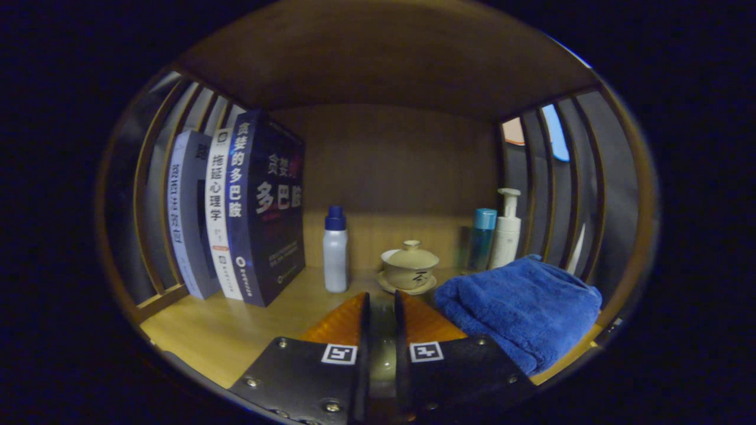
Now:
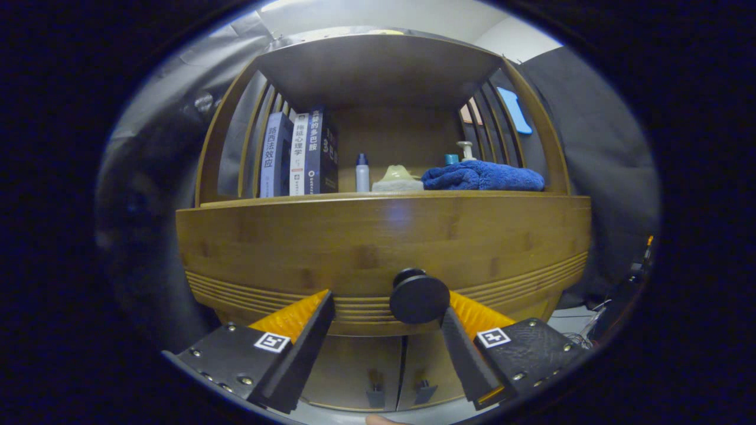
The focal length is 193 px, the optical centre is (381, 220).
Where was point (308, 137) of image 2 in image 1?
[228, 185]
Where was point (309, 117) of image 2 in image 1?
[233, 137]
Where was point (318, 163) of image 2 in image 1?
[248, 242]
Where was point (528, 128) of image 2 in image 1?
[565, 153]
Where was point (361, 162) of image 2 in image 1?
[335, 223]
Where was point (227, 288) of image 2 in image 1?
out of view
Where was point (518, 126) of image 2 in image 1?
[556, 148]
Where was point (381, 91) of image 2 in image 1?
[384, 77]
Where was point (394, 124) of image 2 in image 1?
[400, 134]
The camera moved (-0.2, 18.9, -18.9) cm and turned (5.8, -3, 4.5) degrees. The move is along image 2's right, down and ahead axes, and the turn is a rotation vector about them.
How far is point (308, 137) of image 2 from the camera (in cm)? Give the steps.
In image 1: (228, 185)
Lens distortion: too large to triangulate
Estimated depth ≈ 35.6 cm
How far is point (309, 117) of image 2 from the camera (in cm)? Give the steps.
In image 1: (233, 137)
Lens distortion: too large to triangulate
Estimated depth ≈ 35.5 cm
